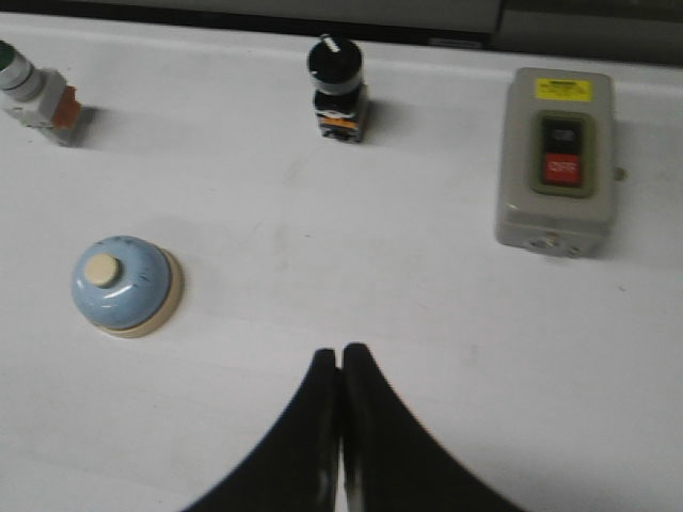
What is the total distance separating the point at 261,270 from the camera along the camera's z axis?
1.127ft

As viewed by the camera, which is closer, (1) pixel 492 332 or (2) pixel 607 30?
(1) pixel 492 332

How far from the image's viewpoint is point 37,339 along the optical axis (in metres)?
0.34

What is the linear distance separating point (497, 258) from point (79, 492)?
0.28 m

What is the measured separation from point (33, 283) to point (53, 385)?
0.07 m

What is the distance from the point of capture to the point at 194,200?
14.51 inches

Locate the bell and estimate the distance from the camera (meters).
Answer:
(122, 284), 0.313 meters

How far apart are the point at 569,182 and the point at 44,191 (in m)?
0.35

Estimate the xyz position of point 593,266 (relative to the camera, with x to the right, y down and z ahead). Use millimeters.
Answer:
(155, 14, 322)

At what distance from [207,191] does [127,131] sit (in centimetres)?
8.6

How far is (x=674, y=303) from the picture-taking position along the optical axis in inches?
12.14

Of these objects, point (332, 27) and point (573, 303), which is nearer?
point (573, 303)

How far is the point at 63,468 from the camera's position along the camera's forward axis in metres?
0.31

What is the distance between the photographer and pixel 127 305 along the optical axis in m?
0.31

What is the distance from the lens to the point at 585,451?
28.3 cm

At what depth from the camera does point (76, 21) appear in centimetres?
44.8

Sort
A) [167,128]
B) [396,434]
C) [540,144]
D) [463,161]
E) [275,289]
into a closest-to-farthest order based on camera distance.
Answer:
[396,434] < [540,144] < [275,289] < [463,161] < [167,128]

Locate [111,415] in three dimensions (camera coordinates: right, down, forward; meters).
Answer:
(-0.135, 0.103, 0.317)
